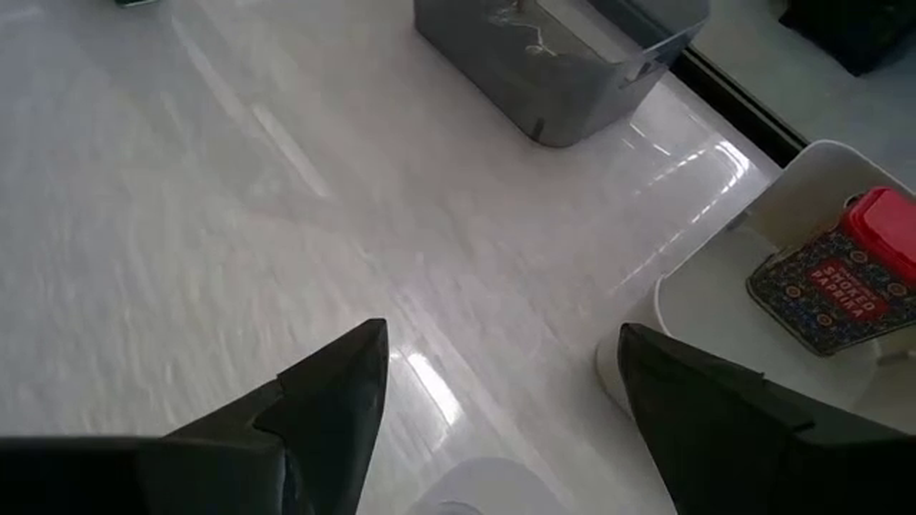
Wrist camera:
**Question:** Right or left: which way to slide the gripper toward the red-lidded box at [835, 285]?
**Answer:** I'm going with right.

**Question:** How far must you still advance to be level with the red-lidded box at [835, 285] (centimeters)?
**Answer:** About 14.1cm along the axis.

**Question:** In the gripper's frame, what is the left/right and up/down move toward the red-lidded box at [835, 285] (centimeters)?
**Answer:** It's 19.9cm right and 4.9cm down in the gripper's frame.

